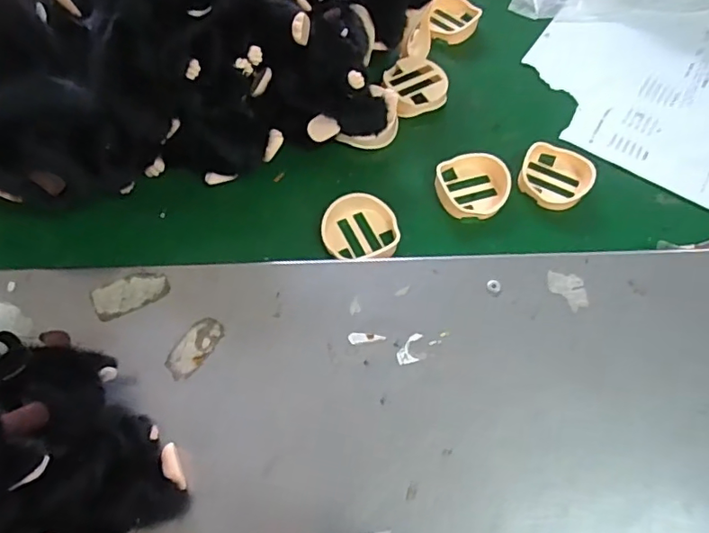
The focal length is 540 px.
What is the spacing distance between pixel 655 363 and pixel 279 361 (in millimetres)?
241

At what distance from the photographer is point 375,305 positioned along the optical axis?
1.193 feet

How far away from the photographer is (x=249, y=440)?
0.320 meters

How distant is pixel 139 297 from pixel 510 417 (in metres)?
0.251

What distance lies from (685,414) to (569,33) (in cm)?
37.4

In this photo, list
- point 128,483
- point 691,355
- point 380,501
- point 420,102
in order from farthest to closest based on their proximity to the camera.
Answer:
point 420,102
point 691,355
point 380,501
point 128,483

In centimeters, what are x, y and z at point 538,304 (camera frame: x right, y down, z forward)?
(12.4, 2.6, 36.4)

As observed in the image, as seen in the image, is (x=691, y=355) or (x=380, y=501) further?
(x=691, y=355)

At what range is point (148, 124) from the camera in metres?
0.383

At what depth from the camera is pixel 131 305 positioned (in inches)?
14.20

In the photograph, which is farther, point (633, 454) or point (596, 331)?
point (596, 331)

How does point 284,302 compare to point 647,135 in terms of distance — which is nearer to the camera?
point 284,302

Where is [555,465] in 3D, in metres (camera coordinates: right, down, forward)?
(0.117, 0.116, 0.314)

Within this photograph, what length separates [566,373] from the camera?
0.342 meters

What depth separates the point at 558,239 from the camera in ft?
1.383

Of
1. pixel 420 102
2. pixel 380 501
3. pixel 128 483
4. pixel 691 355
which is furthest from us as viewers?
pixel 420 102

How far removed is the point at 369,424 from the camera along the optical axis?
32.6 cm

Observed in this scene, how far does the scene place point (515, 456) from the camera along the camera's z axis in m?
0.316

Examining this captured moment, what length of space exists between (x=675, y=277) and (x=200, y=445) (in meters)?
0.329

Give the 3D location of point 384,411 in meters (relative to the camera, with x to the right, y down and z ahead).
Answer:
(0.018, 0.088, 0.330)

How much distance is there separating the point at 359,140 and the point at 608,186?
0.678 ft

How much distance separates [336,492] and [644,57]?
0.482 metres

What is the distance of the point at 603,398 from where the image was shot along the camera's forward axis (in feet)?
1.101
